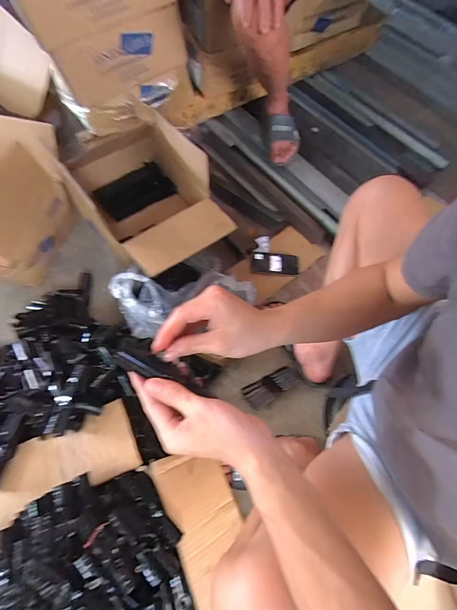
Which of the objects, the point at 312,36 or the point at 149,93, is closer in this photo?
the point at 149,93

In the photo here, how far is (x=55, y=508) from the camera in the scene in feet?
1.587

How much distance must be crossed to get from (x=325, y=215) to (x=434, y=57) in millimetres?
1099

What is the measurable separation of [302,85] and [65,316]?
3.775 ft

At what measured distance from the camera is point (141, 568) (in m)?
0.477

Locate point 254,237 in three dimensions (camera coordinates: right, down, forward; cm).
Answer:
(8.6, -22.0, 100.4)

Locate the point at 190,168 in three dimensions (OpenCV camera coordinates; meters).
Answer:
(-0.105, -0.375, 0.849)

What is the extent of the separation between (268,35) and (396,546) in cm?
86.8

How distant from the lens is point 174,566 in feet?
1.659

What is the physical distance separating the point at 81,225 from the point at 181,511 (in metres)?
0.830

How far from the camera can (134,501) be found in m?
0.532

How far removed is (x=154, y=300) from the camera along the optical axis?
72.6 cm

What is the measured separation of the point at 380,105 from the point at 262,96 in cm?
53.5

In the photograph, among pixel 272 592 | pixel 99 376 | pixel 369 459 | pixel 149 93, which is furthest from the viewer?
pixel 149 93

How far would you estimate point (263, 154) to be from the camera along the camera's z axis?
101.2cm

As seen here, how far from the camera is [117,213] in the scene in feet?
3.329

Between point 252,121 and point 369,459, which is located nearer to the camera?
point 369,459

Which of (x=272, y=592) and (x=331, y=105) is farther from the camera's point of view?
(x=331, y=105)

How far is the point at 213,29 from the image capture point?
2.685ft

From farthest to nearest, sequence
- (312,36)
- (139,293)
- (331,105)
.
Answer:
(331,105), (312,36), (139,293)

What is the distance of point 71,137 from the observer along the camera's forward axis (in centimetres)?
118.4

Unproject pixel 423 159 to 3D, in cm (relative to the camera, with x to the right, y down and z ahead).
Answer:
(64.7, -48.3, 102.2)

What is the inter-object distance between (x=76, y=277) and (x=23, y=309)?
161 mm
